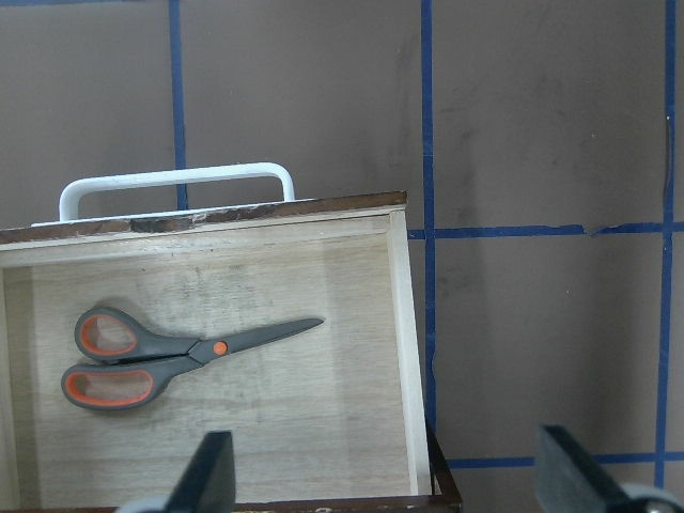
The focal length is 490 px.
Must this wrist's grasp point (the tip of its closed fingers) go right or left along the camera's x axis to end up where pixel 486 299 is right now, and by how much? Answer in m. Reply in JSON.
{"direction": "right", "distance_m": 0.129}

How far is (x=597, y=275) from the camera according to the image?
1.630ft

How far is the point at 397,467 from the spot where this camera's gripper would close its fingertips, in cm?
24.0

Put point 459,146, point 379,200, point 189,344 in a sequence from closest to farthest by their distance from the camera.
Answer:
point 379,200 → point 189,344 → point 459,146

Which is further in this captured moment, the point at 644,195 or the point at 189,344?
the point at 644,195

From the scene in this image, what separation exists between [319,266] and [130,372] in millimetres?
162

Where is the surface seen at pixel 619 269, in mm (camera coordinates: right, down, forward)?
(273, 17, 497)

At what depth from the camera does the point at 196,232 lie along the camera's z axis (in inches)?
13.62

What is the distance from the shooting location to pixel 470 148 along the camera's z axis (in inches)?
19.12

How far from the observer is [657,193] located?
1.610ft

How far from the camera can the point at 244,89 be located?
0.480 m

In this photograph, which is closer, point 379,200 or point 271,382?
point 379,200

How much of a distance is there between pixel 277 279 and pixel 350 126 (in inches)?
7.28

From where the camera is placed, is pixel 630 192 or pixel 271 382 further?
pixel 630 192

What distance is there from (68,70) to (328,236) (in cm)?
32.3

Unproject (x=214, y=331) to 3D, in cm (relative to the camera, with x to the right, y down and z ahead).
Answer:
(-10.4, 6.1, 38.2)

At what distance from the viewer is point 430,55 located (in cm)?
47.8

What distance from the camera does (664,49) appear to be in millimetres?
479

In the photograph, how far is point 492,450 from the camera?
0.510 metres

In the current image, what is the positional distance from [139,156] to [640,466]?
603 mm

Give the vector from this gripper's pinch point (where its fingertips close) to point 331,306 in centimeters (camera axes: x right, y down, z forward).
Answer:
(-2.4, -1.9, 22.1)

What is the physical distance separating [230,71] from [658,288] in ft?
1.570

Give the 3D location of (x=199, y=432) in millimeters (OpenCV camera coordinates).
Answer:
(-114, 137, 379)

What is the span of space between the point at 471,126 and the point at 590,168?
125 mm

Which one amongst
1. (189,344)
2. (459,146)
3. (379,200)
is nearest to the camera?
(379,200)

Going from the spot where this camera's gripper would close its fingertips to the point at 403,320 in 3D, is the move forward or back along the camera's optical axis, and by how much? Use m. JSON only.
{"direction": "forward", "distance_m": 0.181}

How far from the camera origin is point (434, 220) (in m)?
0.492
